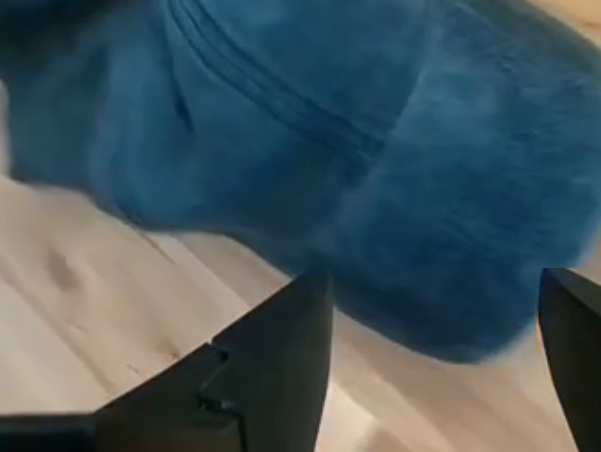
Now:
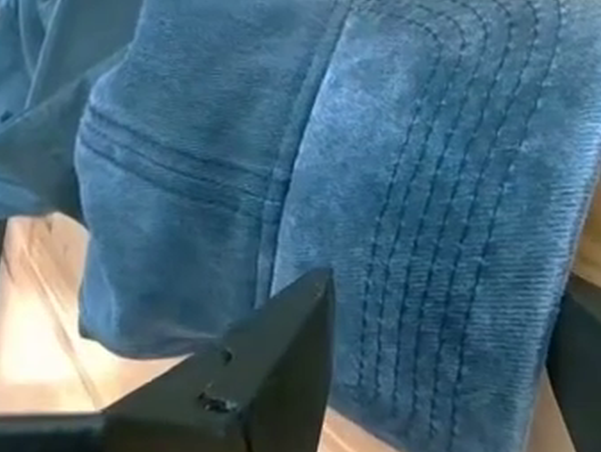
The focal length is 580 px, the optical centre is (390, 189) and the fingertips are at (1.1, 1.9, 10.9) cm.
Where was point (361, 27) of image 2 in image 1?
[448, 41]
